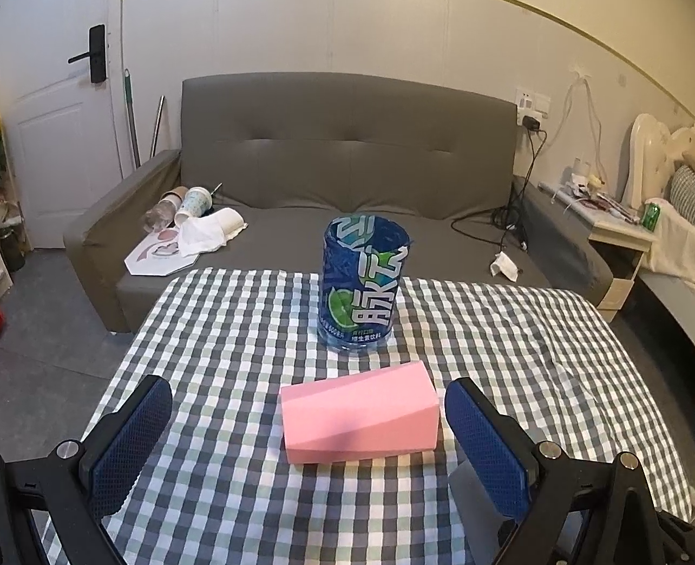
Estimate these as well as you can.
- I'm trying to figure out how much farther back the point at (540,221) is than the pink box at pixel (358,414). Any idea?
- It's 73.5 centimetres farther away.
- Find the distance between the grey sofa at pixel (341,151) and the camera.
- Looks like 100.4 centimetres.
- Which has the larger distance to the camera, the point at (168,143) or the point at (193,402)?
- The point at (168,143), it's more distant.
- Given the point at (162,302) and the point at (524,78), return the one farther from the camera.
- The point at (524,78) is the more distant one.
- How far back from the lens is the point at (501,190)?
- Close to 106.9 centimetres.
- depth of the point at (475,214)
- Maybe 110.0 centimetres.
- The pink box at pixel (358,414) and the grey sofa at pixel (341,151): distance?
- I get 95.2 centimetres.
